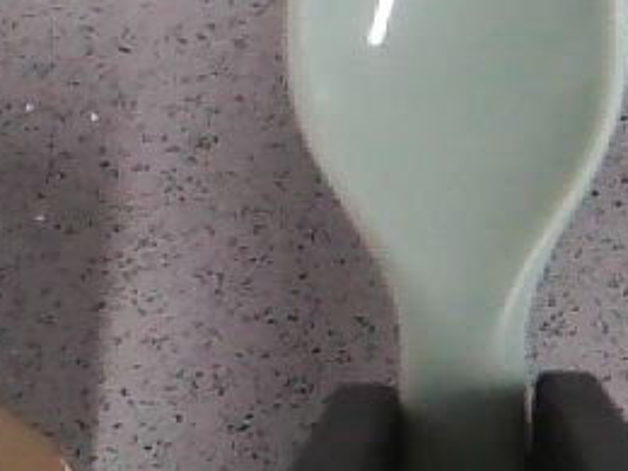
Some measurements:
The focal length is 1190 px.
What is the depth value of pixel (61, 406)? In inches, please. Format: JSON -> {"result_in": 14.3}
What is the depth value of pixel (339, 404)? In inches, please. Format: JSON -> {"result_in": 4.3}
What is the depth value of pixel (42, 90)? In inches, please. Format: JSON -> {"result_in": 15.4}
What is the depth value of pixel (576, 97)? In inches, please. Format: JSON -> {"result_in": 5.0}
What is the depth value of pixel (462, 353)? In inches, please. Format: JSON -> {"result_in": 4.7}
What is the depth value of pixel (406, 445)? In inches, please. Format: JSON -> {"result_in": 4.6}
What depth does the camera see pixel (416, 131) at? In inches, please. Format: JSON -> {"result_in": 5.0}
